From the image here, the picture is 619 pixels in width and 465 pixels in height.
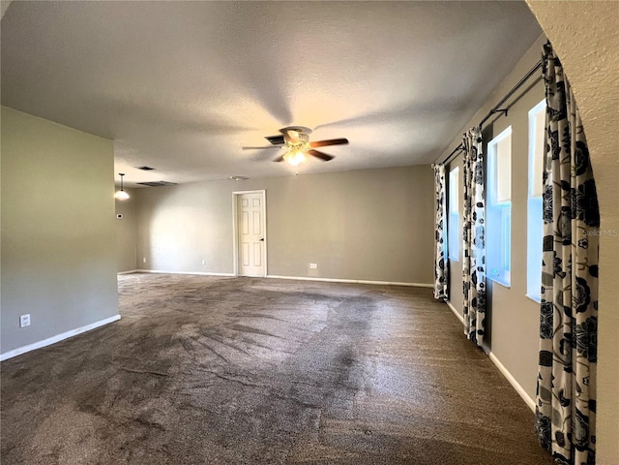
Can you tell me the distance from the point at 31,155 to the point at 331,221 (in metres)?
4.86

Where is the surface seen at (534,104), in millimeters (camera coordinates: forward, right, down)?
(1872, 1479, -843)

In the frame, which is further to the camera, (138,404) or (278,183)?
(278,183)

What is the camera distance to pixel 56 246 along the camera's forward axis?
3.19 metres

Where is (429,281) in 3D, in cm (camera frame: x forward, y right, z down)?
(576, 244, 99)

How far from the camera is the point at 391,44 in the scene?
1834mm

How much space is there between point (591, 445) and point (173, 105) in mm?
3653

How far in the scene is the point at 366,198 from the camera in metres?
6.12

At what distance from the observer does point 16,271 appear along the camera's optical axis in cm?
283

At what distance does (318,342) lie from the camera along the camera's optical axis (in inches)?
119

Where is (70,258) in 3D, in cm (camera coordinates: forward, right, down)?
(333, -280, 30)

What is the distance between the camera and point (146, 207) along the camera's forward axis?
26.3ft

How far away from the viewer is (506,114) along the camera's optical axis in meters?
2.31

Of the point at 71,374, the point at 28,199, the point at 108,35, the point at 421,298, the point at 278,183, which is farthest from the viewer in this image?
the point at 278,183

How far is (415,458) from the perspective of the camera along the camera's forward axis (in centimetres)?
151

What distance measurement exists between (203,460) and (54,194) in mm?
3267

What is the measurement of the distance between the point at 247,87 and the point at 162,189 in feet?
21.1

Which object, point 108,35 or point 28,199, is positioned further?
point 28,199

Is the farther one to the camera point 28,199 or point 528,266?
point 28,199

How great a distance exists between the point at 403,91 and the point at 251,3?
4.98ft

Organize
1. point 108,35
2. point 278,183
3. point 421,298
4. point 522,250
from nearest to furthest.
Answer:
point 108,35, point 522,250, point 421,298, point 278,183

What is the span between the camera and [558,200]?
1.40m

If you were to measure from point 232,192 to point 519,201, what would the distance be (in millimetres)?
6189
